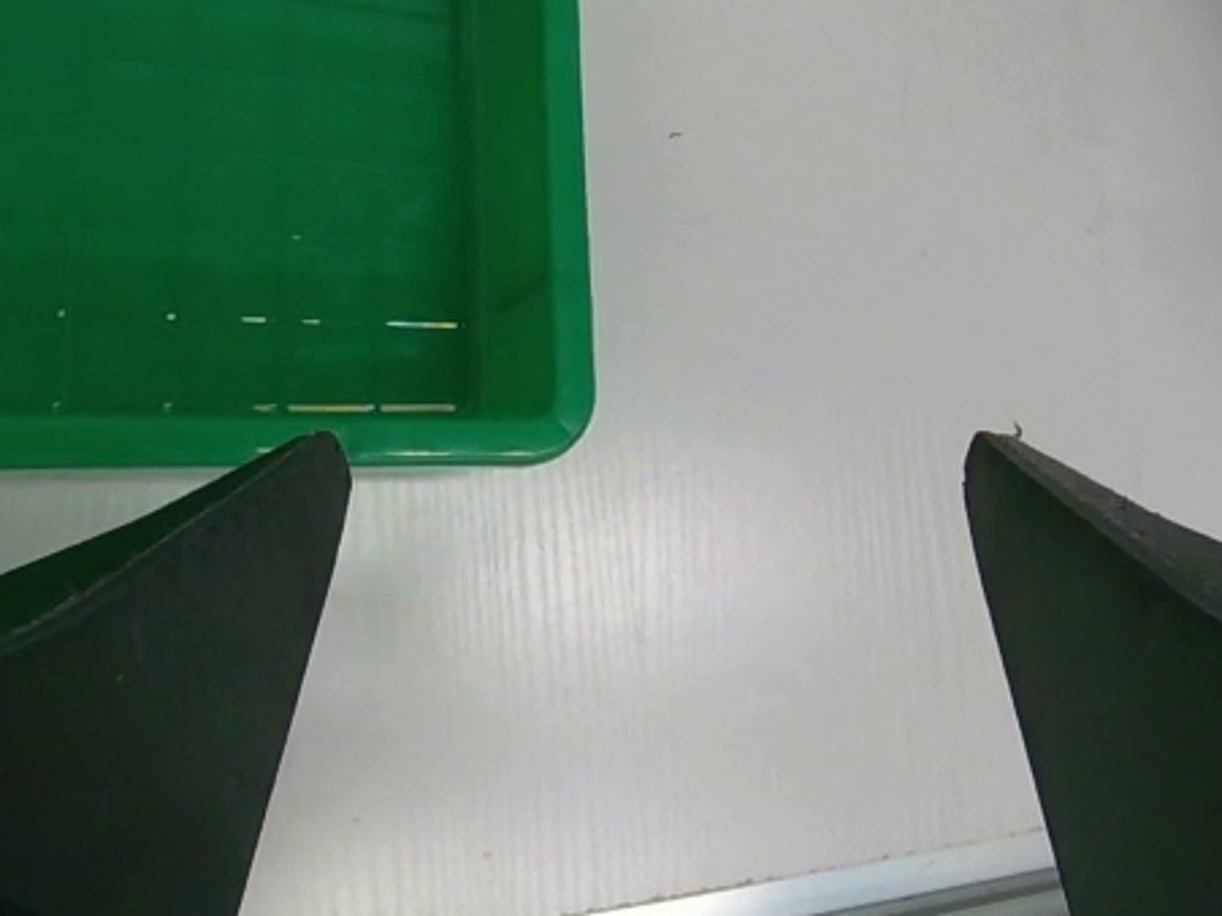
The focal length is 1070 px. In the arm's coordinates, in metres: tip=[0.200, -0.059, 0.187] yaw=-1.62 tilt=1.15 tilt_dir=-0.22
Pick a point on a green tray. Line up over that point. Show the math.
Green tray: at (562, 74)
Where the gripper would land: (433, 525)
Offset right in the image ≈ 0.018 m
Offset up in the image ≈ 0.119 m
Image right, in the arm's axes = (cos(yaw), sin(yaw)) = (cos(-1.62), sin(-1.62)) = (-0.049, -0.999)
Image up, in the arm's axes = (-sin(yaw), cos(yaw)) = (0.999, -0.049)
Move = offset right × image right + offset up × image up = 0.018 × (-0.049, -0.999) + 0.119 × (0.999, -0.049) = (0.118, -0.024) m
New position = tip + move = (0.200, -0.059) + (0.118, -0.024) = (0.318, -0.083) m
Distance to move = √(0.118² + (-0.024)²) = 0.120 m
Lined up before the move (within 0.02 m)? 0.120 ≥ 0.02, so no
